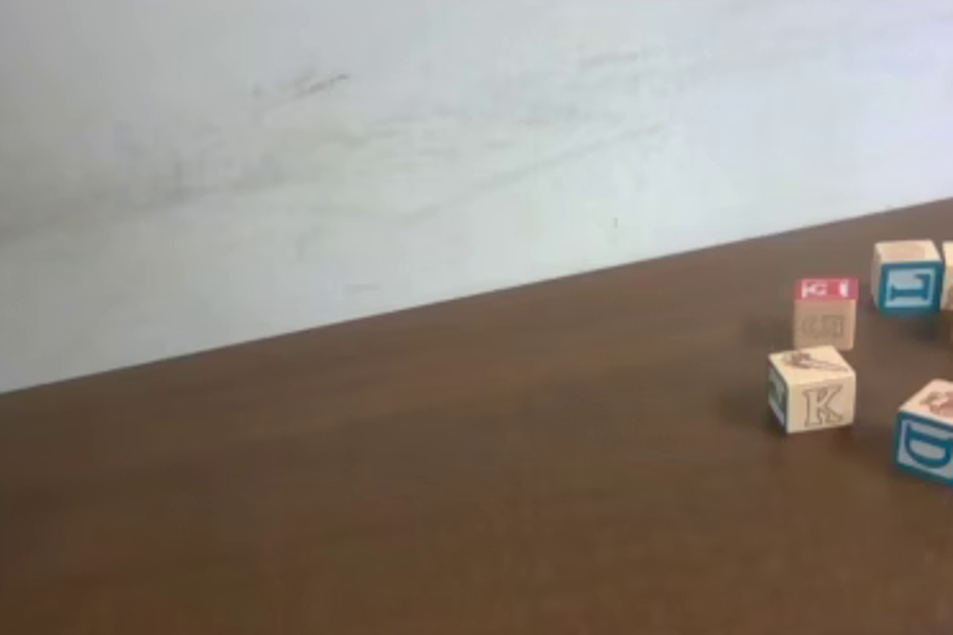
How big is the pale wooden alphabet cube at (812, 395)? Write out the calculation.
Real size ≈ 3.8 cm
Opposite edges: (812, 349), (812, 428)
Apparent size = 428 - 349 = 79 px
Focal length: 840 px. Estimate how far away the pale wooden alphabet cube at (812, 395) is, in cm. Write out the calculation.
Distance = focal length · real size / apparent size = 840 · 3.8 / 79 = 40.4 cm
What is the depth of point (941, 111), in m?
0.563
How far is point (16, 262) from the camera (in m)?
0.614
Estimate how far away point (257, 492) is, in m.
0.462
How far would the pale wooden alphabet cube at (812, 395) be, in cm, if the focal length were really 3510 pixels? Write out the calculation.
Distance = focal length · real size / apparent size = 3510 · 3.8 / 79 = 168.8 cm
